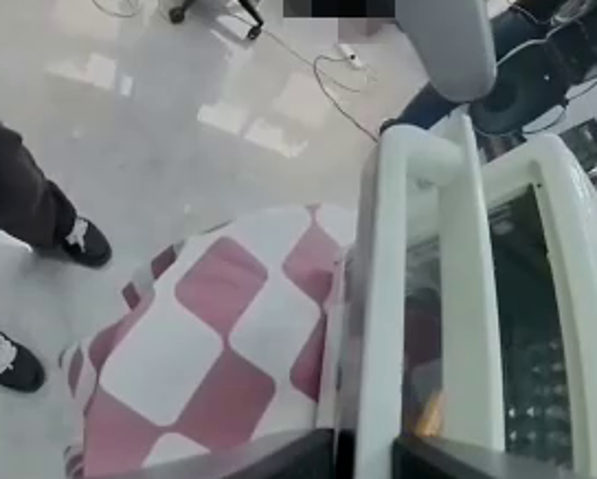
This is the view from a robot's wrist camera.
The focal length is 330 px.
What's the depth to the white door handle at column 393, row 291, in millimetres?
That's 112 millimetres.

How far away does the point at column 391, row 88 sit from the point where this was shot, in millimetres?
The camera is 2182 millimetres from the point at column 391, row 88.

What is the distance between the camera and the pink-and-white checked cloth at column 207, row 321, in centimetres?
The depth is 29 centimetres.

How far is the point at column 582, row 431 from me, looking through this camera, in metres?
About 0.10 metres from the camera.

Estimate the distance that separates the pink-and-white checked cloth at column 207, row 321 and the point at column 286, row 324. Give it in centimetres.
Straight line: 8 centimetres.

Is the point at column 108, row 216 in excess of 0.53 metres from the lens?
Yes

